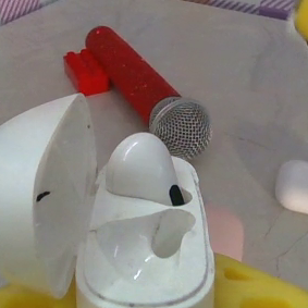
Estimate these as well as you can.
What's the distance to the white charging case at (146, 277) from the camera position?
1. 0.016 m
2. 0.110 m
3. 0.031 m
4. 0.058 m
4. 0.058 m

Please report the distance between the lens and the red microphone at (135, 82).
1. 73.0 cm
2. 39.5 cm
2. 39.5 cm

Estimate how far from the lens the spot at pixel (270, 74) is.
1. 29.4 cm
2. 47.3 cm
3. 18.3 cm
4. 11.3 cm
2. 47.3 cm

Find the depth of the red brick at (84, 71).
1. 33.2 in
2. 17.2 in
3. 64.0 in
2. 17.2 in

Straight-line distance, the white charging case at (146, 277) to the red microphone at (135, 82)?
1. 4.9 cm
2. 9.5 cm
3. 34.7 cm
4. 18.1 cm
3. 34.7 cm

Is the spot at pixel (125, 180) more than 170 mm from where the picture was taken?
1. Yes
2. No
2. No

